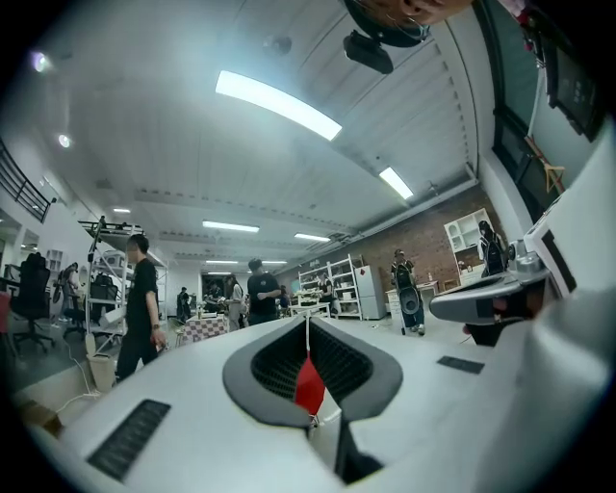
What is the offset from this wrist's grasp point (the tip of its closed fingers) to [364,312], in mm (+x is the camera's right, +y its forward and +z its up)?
(1640, 3626, -1886)

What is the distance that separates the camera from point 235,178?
83.64 inches

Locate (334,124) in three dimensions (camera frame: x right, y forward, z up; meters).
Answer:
(0.276, 1.171, 1.178)

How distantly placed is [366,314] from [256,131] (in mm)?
4641

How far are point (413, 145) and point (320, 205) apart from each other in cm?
220.6

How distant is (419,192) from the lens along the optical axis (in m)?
3.023

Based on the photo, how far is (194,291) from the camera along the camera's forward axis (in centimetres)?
440.9

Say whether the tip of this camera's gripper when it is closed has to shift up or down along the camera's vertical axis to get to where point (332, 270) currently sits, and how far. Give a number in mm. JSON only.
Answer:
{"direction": "down", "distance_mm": 917}

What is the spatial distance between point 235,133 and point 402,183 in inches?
105.41

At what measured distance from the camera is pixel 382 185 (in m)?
2.421

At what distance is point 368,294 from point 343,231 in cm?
200.9

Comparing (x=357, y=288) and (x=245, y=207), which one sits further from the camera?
(x=357, y=288)

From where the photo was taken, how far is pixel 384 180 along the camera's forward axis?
8.060ft

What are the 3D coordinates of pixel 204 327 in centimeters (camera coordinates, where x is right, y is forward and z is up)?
(-161.7, 183.4, -133.0)

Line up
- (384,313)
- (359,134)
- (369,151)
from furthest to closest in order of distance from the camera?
(384,313)
(369,151)
(359,134)

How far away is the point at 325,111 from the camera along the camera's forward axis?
1.331 metres

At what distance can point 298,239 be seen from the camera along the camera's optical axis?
5.088 m

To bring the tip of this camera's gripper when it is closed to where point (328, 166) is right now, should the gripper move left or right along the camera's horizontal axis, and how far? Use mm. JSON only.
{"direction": "right", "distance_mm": 359}

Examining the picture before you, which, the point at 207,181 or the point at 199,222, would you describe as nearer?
the point at 207,181

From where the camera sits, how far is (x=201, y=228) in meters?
3.369

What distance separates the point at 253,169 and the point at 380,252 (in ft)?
13.139

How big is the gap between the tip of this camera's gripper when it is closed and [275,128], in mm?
2030

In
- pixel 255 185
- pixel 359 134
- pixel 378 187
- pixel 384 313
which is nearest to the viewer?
pixel 359 134

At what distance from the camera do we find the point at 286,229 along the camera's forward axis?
167.38 inches

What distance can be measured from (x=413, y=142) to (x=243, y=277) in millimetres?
6263

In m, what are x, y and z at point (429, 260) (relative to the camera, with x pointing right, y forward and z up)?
(3.130, 3.012, -0.409)

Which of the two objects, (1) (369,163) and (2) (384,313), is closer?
(1) (369,163)
